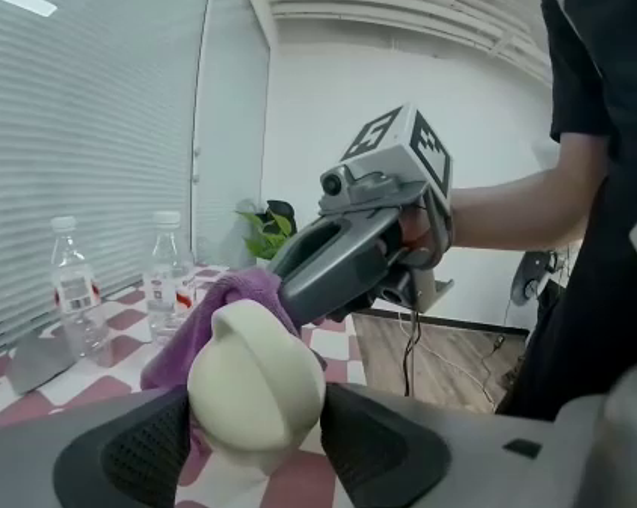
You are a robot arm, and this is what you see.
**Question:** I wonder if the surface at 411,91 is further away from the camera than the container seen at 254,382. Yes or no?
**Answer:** Yes

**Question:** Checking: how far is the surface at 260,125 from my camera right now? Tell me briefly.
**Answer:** 1.69 m from the camera.

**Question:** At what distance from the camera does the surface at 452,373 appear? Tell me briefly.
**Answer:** 1.56 m, roughly.

